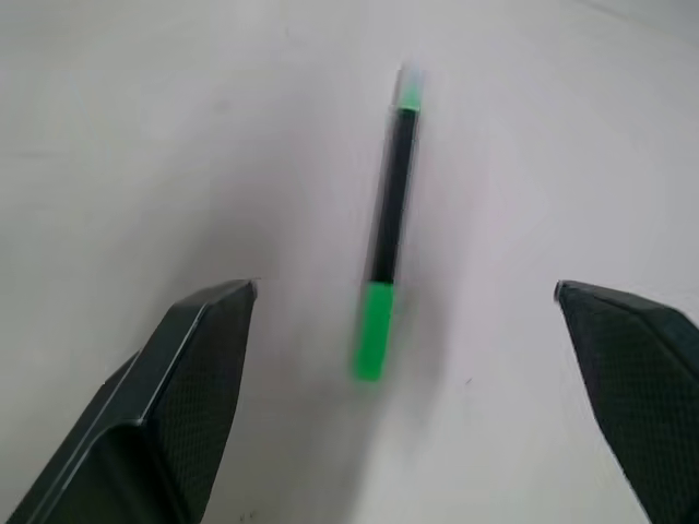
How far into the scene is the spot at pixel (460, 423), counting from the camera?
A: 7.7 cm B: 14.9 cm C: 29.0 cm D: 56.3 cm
B
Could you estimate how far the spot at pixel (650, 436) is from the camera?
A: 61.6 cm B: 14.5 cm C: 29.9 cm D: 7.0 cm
D
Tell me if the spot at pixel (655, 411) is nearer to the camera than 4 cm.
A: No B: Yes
A
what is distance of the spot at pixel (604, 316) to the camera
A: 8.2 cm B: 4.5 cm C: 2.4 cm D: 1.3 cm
A
